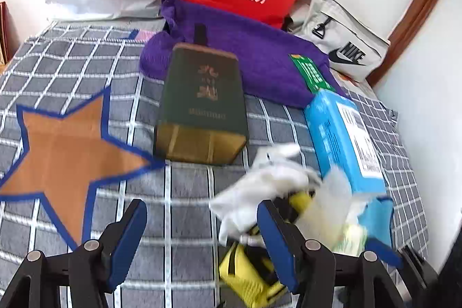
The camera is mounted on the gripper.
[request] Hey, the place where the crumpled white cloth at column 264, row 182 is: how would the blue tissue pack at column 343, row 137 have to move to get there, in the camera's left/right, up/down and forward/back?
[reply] 12.5 cm left, 4.1 cm down, 5.6 cm back
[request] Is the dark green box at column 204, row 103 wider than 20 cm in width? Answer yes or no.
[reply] No
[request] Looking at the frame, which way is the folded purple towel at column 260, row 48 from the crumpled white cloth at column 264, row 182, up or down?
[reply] Up
